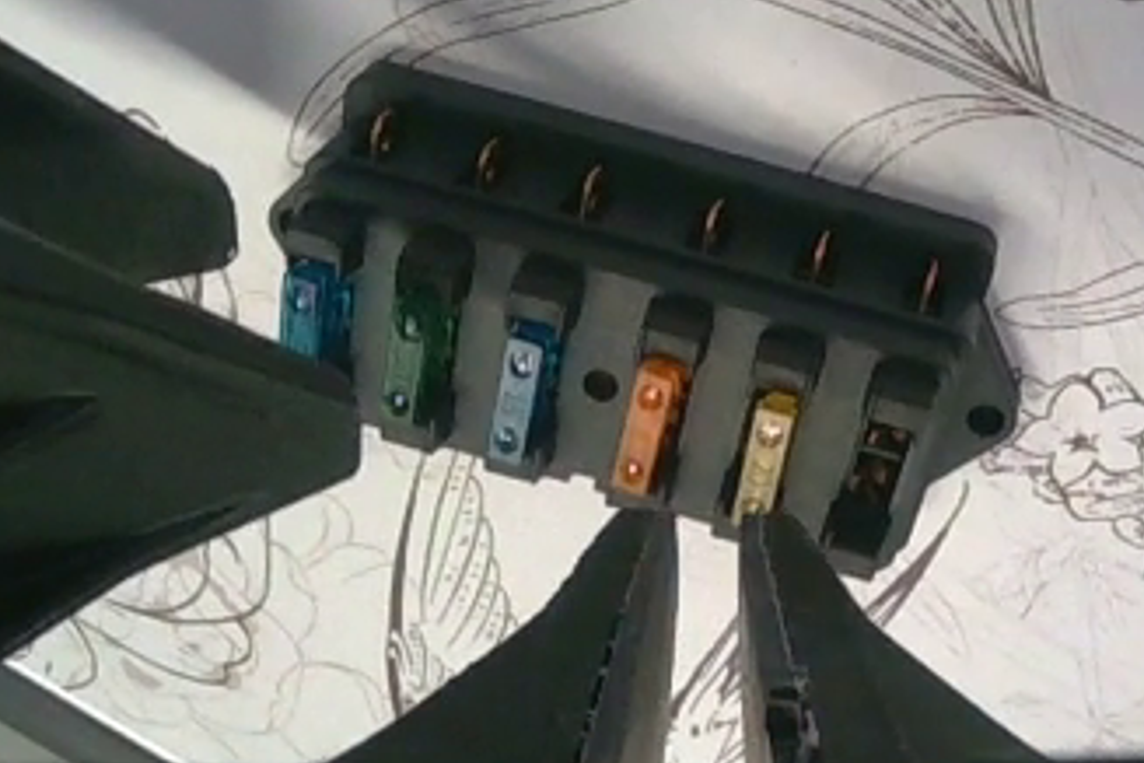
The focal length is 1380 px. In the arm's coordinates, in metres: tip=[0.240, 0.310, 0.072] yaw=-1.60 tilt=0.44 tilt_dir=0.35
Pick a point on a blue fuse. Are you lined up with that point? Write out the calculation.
Blue fuse: at (320, 295)
Going straight down, the gripper lands at: (727, 395)
Error right in the image: about -0.052 m
Error up in the image: about 0.011 m
Image right, in the arm's axes = (cos(yaw), sin(yaw)) = (cos(-1.60), sin(-1.60)) = (-0.029, -1.000)
Image up, in the arm's axes = (-sin(yaw), cos(yaw)) = (1.000, -0.029)
Move = error right * image right + error up * image up = -0.052 * (-0.029, -1.000) + 0.011 * (1.000, -0.029) = (0.013, 0.052) m
Target = tip + move = (0.240, 0.310) + (0.013, 0.052) = (0.253, 0.362) m
Length of the move = sqrt(0.013^2 + 0.052^2) = 0.054 m
Lined up (within 0.02 m)? 0.054 >= 0.02, so no
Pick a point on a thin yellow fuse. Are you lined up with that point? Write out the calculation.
Thin yellow fuse: at (771, 421)
Going straight down, the gripper lands at: (727, 395)
Error right in the image: about 0.007 m
Error up in the image: about -0.001 m
Image right, in the arm's axes = (cos(yaw), sin(yaw)) = (cos(-1.60), sin(-1.60)) = (-0.029, -1.000)
Image up, in the arm's axes = (-sin(yaw), cos(yaw)) = (1.000, -0.029)
Move = error right * image right + error up * image up = 0.007 * (-0.029, -1.000) + (-0.001) * (1.000, -0.029) = (-0.001, -0.007) m
Target = tip + move = (0.240, 0.310) + (-0.001, -0.007) = (0.239, 0.303) m
Length of the move = sqrt((-0.001)^2 + (-0.007)^2) = 0.007 m
Lined up (within 0.02 m)? 0.007 < 0.02, so yes
